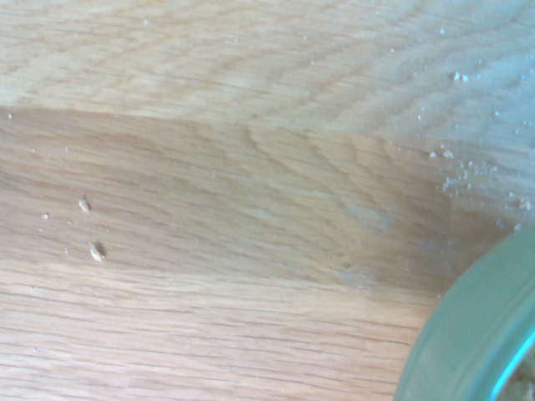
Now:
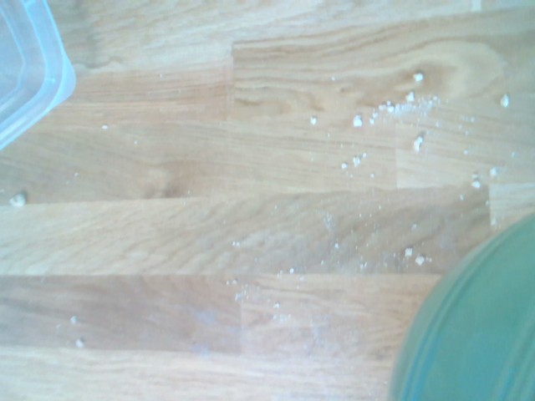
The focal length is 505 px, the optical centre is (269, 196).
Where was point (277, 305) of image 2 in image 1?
[526, 205]
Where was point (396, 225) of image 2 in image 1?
out of view
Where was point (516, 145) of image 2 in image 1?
out of view
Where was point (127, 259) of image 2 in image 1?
[218, 90]
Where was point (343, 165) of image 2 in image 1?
out of view
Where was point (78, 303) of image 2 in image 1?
[98, 173]
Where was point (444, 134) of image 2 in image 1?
out of view
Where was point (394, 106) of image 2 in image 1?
out of view
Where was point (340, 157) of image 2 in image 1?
out of view
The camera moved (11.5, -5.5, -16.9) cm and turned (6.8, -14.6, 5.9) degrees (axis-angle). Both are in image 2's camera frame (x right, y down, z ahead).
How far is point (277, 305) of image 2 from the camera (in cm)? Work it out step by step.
Match in image 1: (526, 205)
Lens distortion: small
Corrected for the turn = (526, 205) rotated by (-6.8, 14.6, -5.9) degrees = (722, 234)
Shift in x = 722 − 277 = 445 px
Pixels from centre = 722 − 269 = 453 px
Depth = (focal length × move right − pixels from centre × move ahead) / shift = (505 × 11.5 − 453 × (-16.9)) / 445 = (5807.5 − (-7655.7)) / 445 = 13463.2 / 445 = 30.3 cm
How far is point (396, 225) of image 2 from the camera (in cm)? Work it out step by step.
Match in image 1: out of view, so can't triangulate
Depth ≈ 28.7 cm
